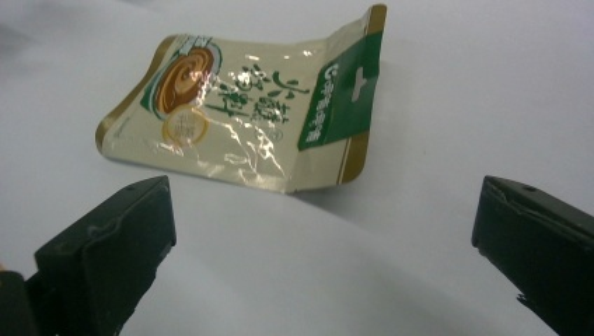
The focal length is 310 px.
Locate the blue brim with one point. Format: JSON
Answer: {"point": null}
